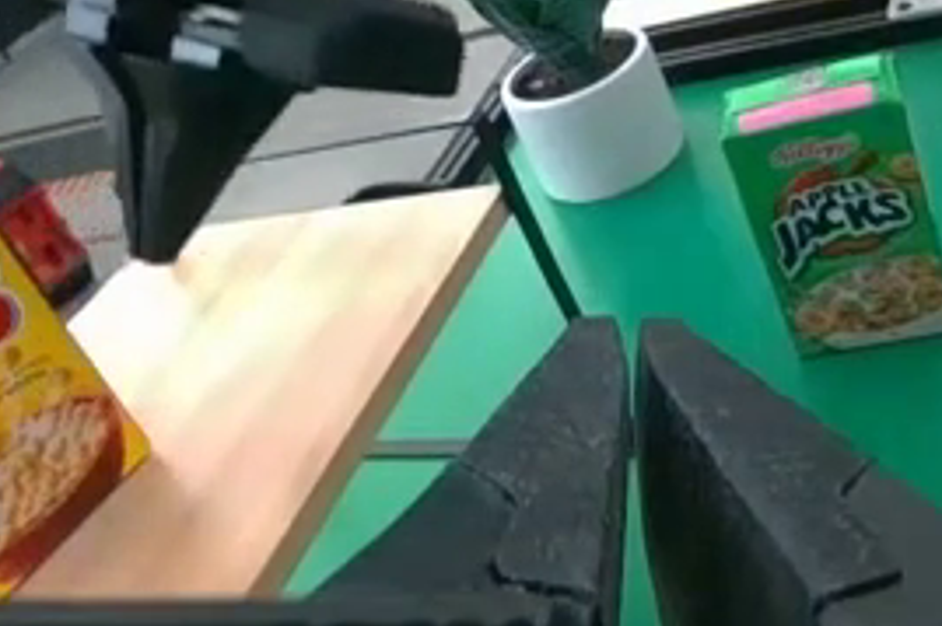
(1) So how far away from us is the green cereal box at (821, 155) in this picture?
[1] 45.9 cm
[2] 201.8 cm
[3] 75.2 cm
[4] 123.2 cm
Solution: 1
(2) How wide does the green cereal box at (821, 155) measure?
[1] 6.9 cm
[2] 10.1 cm
Solution: 1
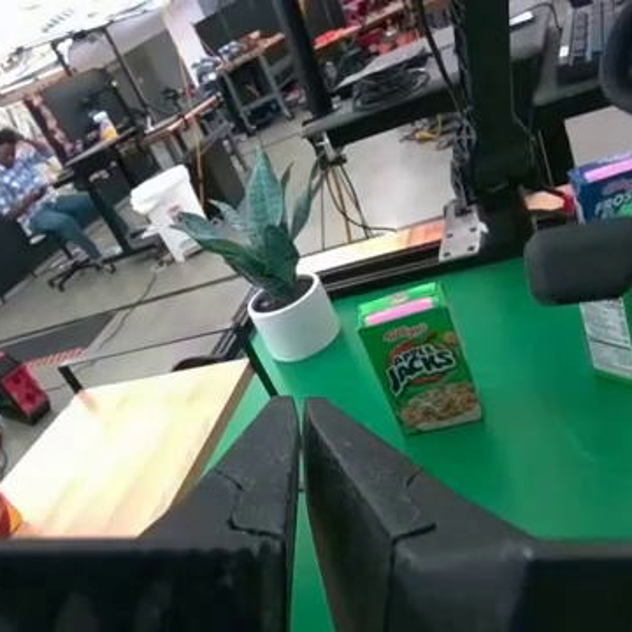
(3) So how far away from us is the green cereal box at (408, 332) in this picture?
[1] 90.8 cm
[2] 179.4 cm
[3] 45.9 cm
[4] 354.6 cm
Solution: 3
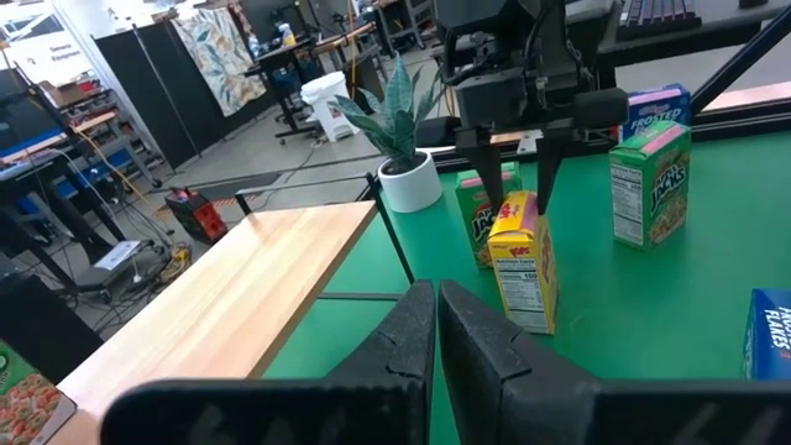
(4) So how far away from us is the green cereal box at (649, 160) in this picture?
[1] 39.2 cm
[2] 57.2 cm
Solution: 1
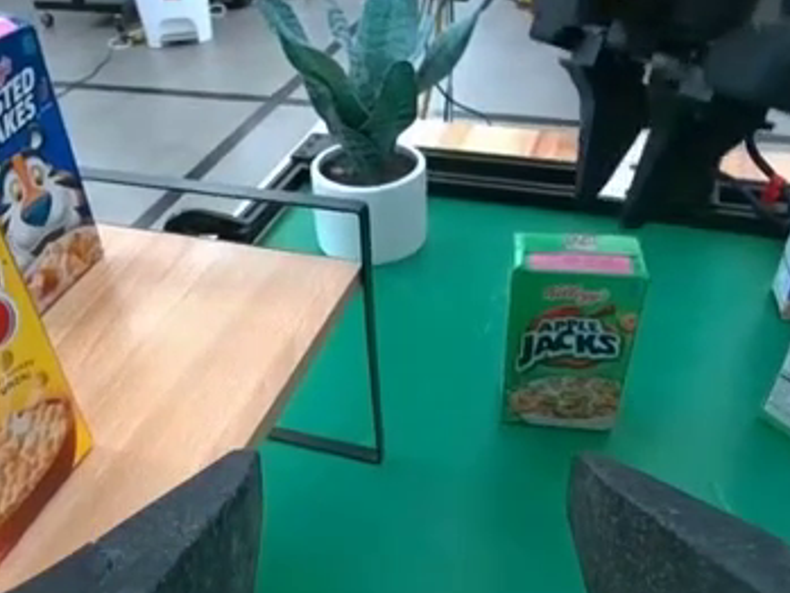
(5) So how far away from us is the green cereal box at (578, 277) in this picture?
[1] 12.4 cm
[2] 22.3 cm
[3] 72.9 cm
[4] 40.4 cm
Solution: 4
